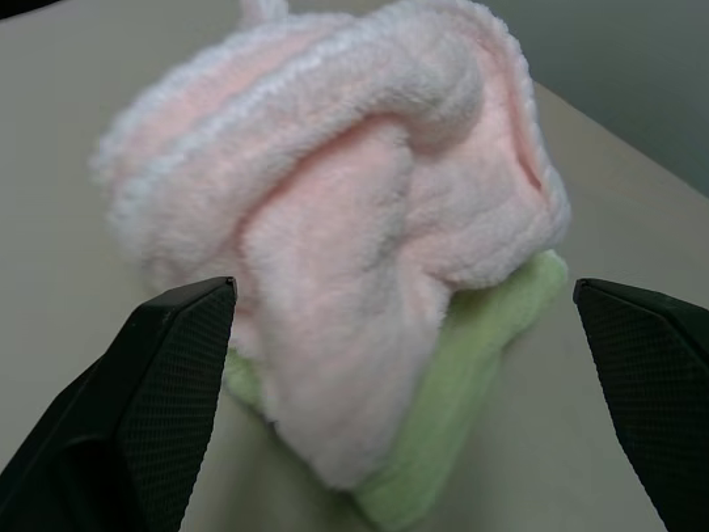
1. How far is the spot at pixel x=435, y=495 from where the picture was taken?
That's 0.195 m.
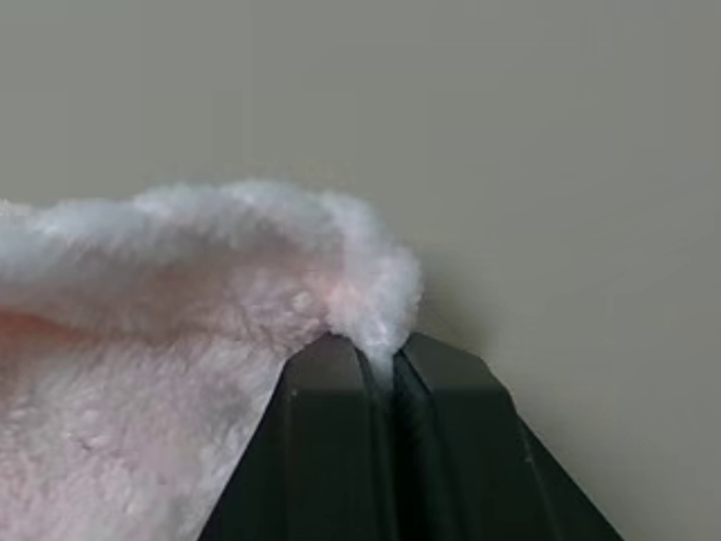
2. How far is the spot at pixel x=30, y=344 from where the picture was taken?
That's 0.084 m.
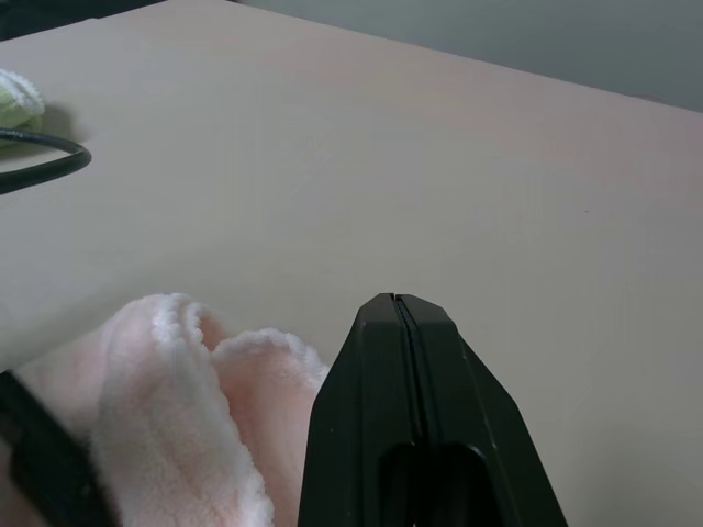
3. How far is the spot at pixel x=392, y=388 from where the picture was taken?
That's 0.064 m.
